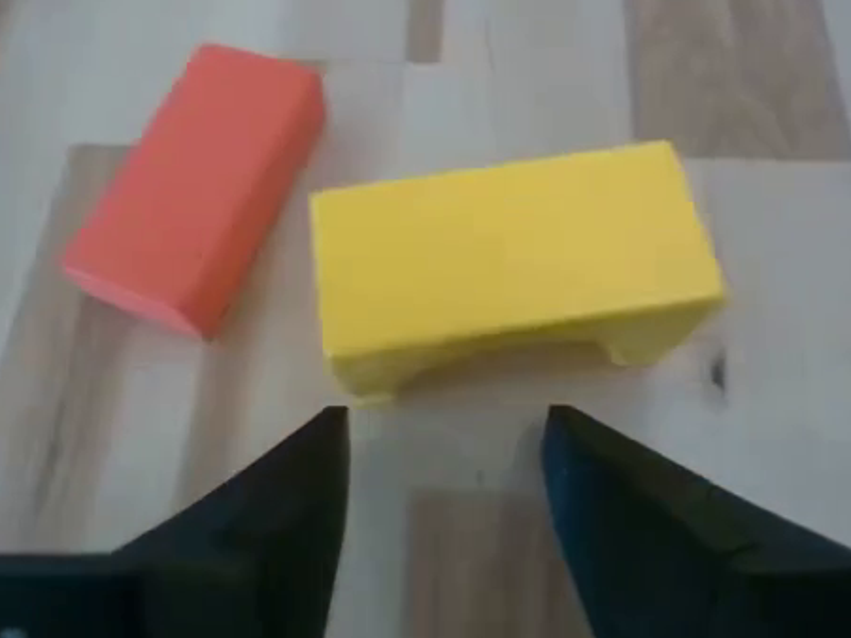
**Length of the yellow arch block at column 514, row 263 (longest side)? Answer in centimeters.**
Estimated 6.0cm.

**what depth is the yellow arch block at column 514, row 263 at
Answer in centimeters.**
I'd estimate 9.3cm.

**Give me the width of the yellow arch block at column 514, row 263, please. Answer in centimeters.**
That'd be about 3.0cm.

**How far does the camera sit from the red bar block at column 199, row 184? Answer in centimeters.**
Roughly 12.0cm from the viewpoint.

